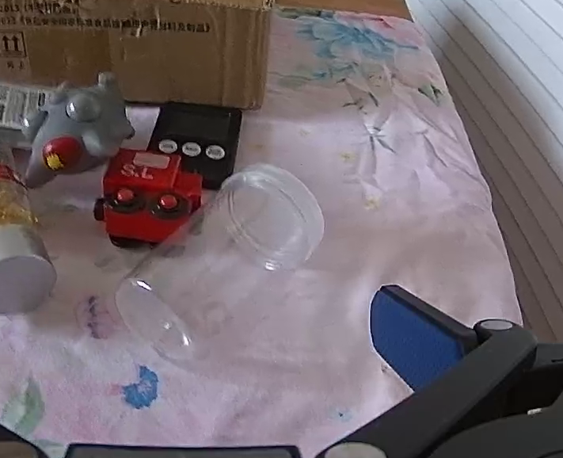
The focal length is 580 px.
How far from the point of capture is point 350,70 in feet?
1.42

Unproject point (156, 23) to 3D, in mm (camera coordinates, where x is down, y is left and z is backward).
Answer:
(-121, 73, -329)

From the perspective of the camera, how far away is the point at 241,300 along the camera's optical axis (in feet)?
0.93

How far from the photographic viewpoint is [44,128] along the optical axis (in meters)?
0.28

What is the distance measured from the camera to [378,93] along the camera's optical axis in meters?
0.41

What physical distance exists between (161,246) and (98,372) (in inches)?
3.08

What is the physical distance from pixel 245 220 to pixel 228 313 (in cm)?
6.2

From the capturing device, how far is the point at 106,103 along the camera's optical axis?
11.50 inches

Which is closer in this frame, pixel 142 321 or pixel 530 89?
pixel 142 321

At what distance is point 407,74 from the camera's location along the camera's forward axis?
0.44 metres

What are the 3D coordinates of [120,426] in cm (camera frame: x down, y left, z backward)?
(8.3, 6.3, -22.9)

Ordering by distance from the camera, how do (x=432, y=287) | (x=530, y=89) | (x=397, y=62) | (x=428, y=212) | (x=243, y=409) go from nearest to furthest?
(x=243, y=409) < (x=432, y=287) < (x=428, y=212) < (x=397, y=62) < (x=530, y=89)

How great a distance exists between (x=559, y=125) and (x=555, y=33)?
80 millimetres

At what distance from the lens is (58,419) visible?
22.5 cm

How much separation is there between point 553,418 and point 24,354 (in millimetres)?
231

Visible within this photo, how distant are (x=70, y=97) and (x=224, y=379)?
0.16m

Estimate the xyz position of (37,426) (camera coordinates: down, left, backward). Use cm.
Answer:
(8.5, 9.7, -22.0)

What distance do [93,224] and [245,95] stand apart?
13.0 cm

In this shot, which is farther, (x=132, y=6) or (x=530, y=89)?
(x=530, y=89)

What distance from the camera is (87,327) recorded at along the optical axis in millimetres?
259

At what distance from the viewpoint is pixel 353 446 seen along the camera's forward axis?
64 millimetres

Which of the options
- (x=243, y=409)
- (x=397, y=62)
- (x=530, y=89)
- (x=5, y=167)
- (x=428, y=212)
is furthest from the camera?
(x=530, y=89)

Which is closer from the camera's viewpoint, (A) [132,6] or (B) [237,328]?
(B) [237,328]
